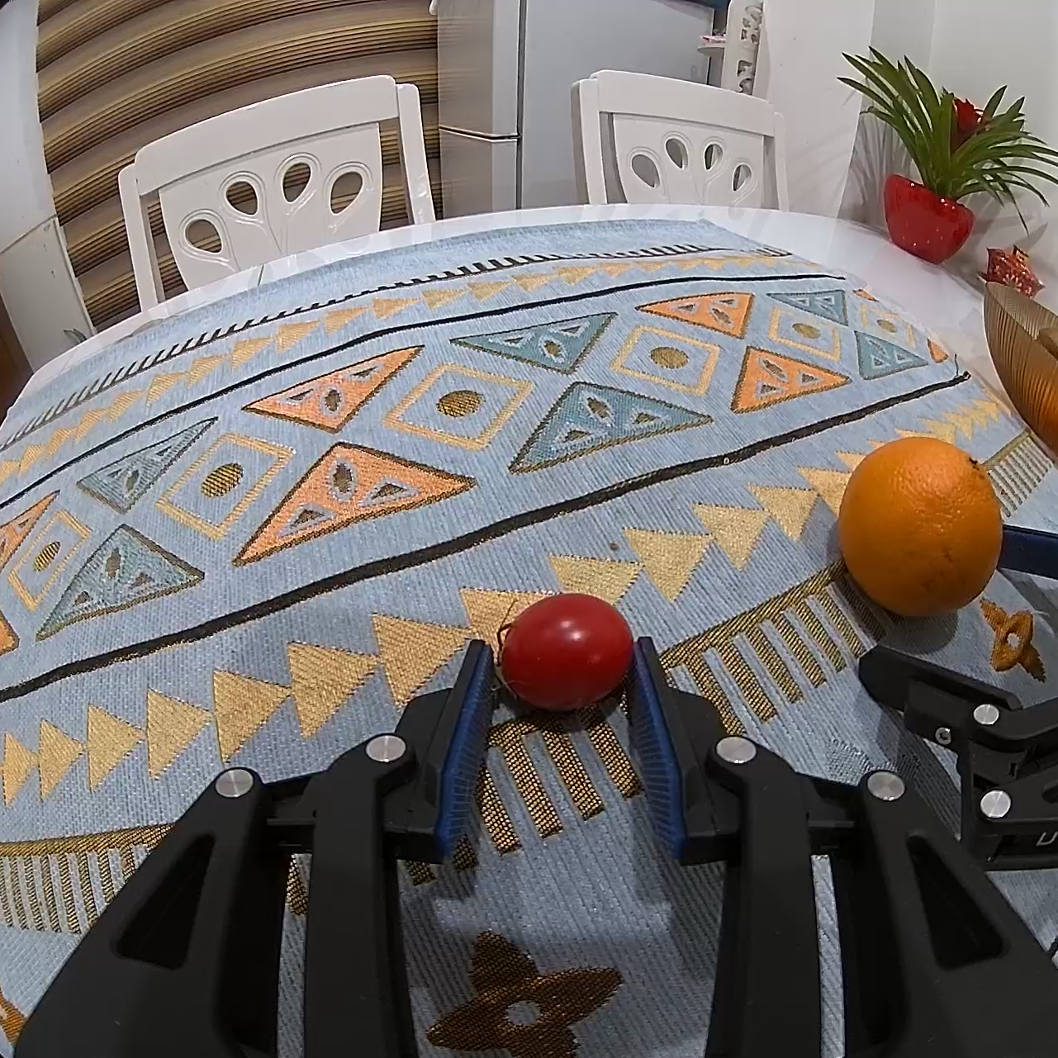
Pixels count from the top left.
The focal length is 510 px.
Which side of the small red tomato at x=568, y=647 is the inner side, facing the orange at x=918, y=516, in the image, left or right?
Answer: Right.
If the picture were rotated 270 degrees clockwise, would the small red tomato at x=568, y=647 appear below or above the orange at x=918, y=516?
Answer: Below.
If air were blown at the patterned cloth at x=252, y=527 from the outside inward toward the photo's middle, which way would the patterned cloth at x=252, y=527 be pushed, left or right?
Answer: Right.
